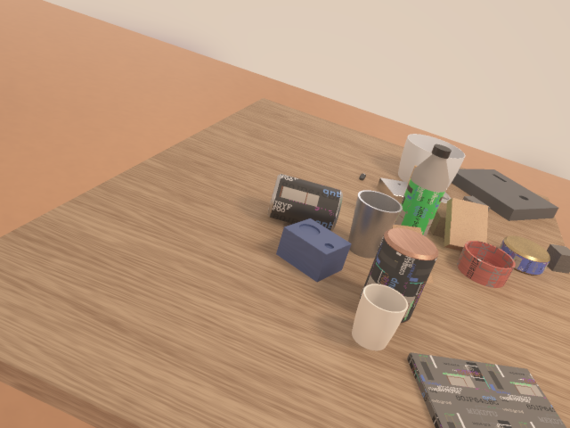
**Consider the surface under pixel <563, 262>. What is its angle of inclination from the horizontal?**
approx. 90 deg

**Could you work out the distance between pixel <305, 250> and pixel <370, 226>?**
approx. 13 cm

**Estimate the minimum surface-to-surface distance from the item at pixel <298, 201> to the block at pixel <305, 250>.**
approx. 3 cm

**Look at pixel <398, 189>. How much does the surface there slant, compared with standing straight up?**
approx. 90 deg

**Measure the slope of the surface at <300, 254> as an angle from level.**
approx. 90 deg

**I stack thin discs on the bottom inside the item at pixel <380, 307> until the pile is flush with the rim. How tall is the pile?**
approx. 6 cm

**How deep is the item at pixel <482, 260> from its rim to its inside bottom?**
approx. 3 cm

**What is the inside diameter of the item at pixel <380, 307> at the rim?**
approx. 5 cm

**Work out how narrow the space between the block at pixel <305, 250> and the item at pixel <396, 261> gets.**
approx. 5 cm

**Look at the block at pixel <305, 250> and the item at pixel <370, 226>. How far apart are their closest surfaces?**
approx. 6 cm

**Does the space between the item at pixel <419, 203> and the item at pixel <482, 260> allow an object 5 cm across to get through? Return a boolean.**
true

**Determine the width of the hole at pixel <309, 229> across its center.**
approx. 3 cm

